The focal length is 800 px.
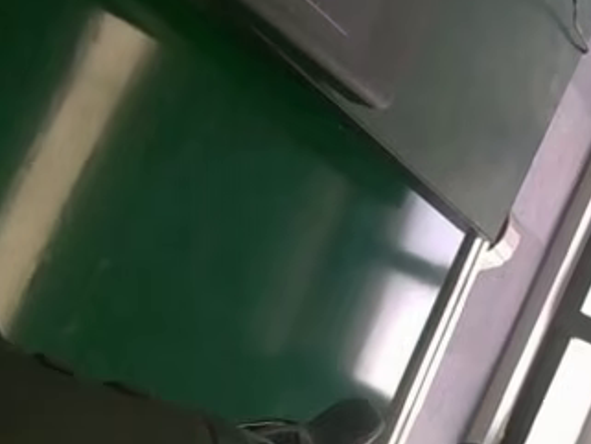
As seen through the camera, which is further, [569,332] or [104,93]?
[569,332]

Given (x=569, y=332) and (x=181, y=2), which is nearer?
(x=181, y=2)

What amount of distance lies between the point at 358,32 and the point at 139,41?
0.113 meters

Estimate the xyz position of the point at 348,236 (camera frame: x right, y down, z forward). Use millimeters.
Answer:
(40, 11, 574)

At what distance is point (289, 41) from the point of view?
414mm

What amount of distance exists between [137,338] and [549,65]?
0.412 m

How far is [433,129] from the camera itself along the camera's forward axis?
0.566 metres

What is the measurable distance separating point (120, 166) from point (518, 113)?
36.5cm

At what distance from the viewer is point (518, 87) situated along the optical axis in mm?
632

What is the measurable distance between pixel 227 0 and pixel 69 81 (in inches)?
3.11

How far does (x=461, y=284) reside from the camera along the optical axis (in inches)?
29.02

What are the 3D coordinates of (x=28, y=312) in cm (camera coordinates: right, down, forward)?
(-12.1, 4.3, 40.3)

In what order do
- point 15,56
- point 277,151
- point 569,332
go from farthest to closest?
point 569,332 > point 277,151 > point 15,56

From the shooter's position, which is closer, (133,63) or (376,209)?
(133,63)

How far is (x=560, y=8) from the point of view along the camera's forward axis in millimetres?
635

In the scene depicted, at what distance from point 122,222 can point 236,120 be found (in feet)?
0.275

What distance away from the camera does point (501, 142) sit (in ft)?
2.127

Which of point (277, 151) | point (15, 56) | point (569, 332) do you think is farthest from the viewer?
point (569, 332)

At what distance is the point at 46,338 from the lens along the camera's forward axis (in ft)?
1.366

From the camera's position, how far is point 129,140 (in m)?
0.411

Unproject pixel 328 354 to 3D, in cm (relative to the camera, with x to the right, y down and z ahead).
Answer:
(2.7, 10.2, 61.3)

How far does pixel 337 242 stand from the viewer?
0.567m

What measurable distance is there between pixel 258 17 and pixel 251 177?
4.39 inches
